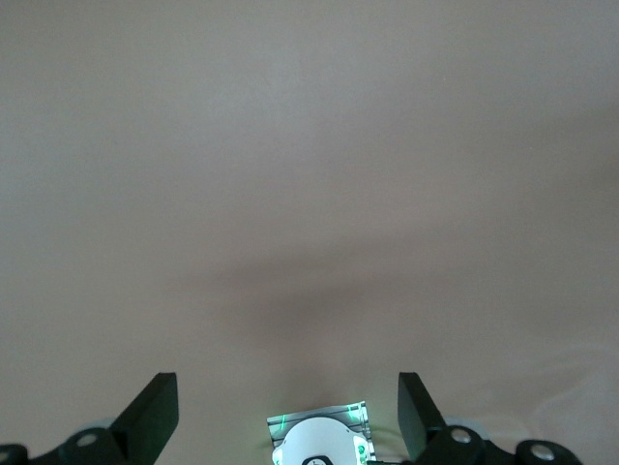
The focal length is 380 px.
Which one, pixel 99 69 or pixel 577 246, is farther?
pixel 577 246

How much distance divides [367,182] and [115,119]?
41.8 centimetres

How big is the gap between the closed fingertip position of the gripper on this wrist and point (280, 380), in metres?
0.583

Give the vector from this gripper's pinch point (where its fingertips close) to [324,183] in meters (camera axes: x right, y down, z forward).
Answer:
(0.030, -0.151, 0.463)

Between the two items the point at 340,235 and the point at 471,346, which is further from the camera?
the point at 471,346

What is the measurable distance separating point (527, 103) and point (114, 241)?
2.387ft

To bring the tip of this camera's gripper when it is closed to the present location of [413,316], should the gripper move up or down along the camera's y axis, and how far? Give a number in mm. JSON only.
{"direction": "down", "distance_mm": 83}

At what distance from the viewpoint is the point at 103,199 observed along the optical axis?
0.620m

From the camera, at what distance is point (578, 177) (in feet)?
2.098

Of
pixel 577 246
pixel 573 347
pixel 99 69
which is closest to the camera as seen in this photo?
pixel 99 69

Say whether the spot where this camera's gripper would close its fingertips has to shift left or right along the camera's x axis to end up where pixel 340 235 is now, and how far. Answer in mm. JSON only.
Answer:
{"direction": "right", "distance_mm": 59}

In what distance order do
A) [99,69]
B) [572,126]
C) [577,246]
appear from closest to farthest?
[99,69]
[572,126]
[577,246]

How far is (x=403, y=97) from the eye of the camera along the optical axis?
60.1 cm

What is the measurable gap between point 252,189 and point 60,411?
1.852ft

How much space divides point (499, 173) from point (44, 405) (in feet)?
3.053

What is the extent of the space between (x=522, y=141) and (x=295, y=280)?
1.478 feet

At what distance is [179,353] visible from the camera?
68.7 centimetres

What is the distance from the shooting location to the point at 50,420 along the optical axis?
0.710 m

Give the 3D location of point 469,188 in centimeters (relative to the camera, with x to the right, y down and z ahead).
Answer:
(26.8, -8.2, 63.7)

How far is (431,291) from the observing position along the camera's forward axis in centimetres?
67.7

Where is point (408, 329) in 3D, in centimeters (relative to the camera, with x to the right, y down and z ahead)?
(17.8, 17.2, 69.2)

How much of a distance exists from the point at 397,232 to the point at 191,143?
1.232 feet

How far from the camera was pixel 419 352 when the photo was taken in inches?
27.69

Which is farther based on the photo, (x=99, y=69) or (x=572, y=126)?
(x=572, y=126)

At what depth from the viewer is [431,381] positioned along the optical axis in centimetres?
71.8

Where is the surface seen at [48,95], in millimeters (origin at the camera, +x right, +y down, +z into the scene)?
(-413, -221, 581)

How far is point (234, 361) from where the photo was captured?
69.5 cm
